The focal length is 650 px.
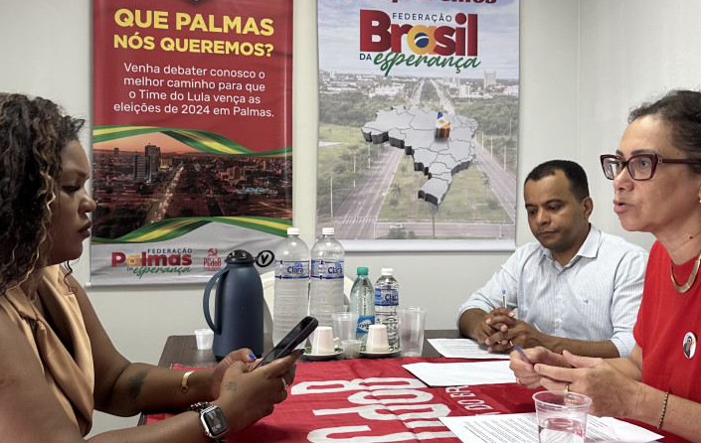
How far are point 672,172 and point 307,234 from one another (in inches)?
83.5

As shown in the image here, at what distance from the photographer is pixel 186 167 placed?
3.20 metres

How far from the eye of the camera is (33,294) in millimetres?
1244

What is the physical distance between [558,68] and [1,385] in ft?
10.6

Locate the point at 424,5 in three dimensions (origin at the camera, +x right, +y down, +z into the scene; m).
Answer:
(0.38, -1.12, 3.36)

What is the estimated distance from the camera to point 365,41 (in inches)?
131

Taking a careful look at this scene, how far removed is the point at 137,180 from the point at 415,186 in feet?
4.51

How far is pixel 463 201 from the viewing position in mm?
3424

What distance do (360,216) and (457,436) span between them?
2.18 metres

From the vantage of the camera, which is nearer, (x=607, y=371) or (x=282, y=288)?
(x=607, y=371)

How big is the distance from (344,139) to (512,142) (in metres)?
0.91

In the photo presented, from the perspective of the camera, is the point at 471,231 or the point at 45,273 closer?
the point at 45,273

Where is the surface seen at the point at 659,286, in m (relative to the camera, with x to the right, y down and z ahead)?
(0.75, 0.16, 1.55)

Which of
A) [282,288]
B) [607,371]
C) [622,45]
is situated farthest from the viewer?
[622,45]

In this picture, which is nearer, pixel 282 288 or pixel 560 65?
pixel 282 288

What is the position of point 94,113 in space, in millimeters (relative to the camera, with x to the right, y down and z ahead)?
(-1198, -506, 3112)

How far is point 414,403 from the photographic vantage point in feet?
4.74

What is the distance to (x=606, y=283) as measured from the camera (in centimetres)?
240

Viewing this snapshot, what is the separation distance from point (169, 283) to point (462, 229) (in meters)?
1.52

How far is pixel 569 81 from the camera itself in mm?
3520

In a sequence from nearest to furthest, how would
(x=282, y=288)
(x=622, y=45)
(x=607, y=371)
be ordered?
(x=607, y=371) → (x=282, y=288) → (x=622, y=45)

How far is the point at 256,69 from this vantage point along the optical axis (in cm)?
324

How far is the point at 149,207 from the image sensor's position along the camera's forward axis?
125 inches
